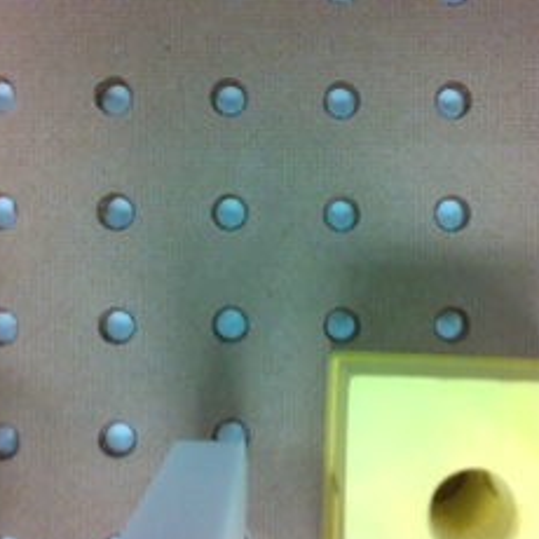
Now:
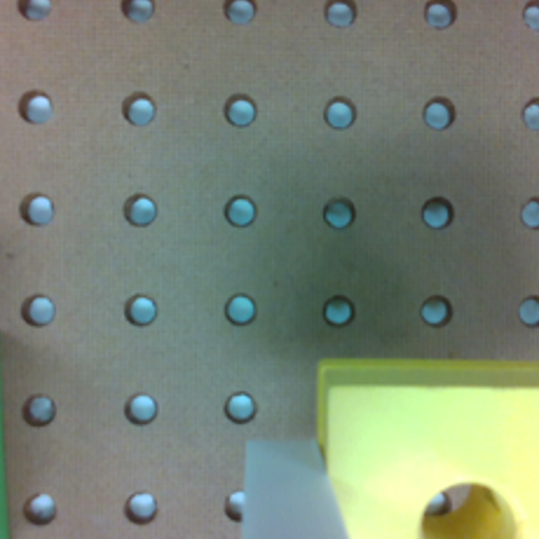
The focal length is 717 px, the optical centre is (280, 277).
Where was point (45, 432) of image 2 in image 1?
[8, 466]
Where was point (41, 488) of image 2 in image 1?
[4, 531]
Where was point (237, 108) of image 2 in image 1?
[225, 96]
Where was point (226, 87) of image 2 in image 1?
[212, 71]
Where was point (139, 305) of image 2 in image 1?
[115, 320]
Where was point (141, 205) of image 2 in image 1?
[117, 205]
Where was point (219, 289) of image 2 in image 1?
[206, 301]
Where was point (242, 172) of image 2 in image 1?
[231, 168]
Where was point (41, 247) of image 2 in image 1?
[2, 254]
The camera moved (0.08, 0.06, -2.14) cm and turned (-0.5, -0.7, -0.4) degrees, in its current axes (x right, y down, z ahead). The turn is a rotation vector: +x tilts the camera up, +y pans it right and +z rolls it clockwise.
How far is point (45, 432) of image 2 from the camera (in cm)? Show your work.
In image 1: (8, 466)
Lens distortion: small
Without the rotation = (8, 466) rotated by (0.5, 0.7, 0.4) degrees = (17, 457)
Disparity in x = 17 − 45 = -28 px
Pixels from centre = 17 − 280 = -263 px
Depth = (focal length × move right − pixels from centre × move ahead) ÷ disparity = (717 × 0.08 − (-263) × (-2.14)) ÷ (-28) = (57.36 − 562.82) ÷ (-28) = -505.46 ÷ (-28) = 18.1 cm
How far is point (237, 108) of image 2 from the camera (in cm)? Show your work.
In image 1: (225, 96)
Lens distortion: small
Without the rotation = (225, 96) rotated by (0.5, 0.7, 0.4) degrees = (235, 89)
Disparity in y = 89 − 108 = -19 px
Pixels from centre = 89 − 277 = -188 px
Depth = (focal length × move down − pixels from centre × move ahead) ÷ disparity = (717 × 0.06 − (-188) × (-2.14)) ÷ (-19) = (43.02 − 402.32) ÷ (-19) = -359.3 ÷ (-19) = 18.9 cm
